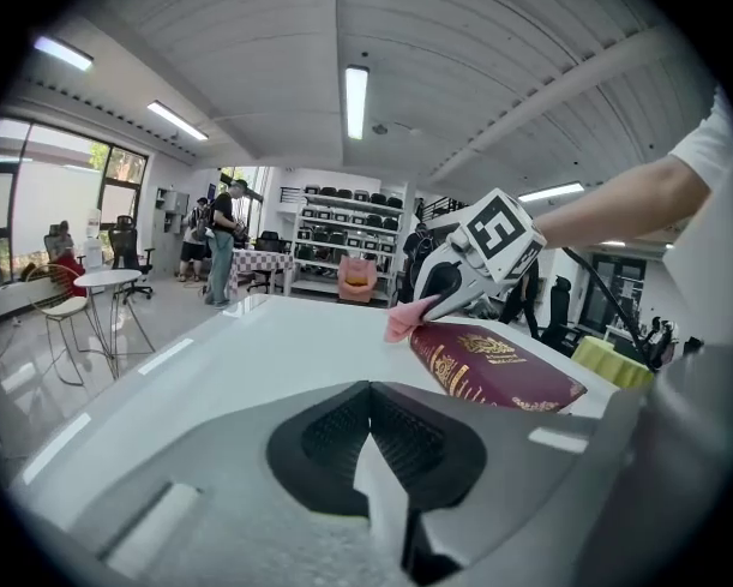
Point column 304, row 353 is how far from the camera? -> About 25cm
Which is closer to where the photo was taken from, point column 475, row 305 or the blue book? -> This photo doesn't show any blue book.
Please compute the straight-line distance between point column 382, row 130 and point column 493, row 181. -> About 258cm
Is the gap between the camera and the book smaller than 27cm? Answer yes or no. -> Yes
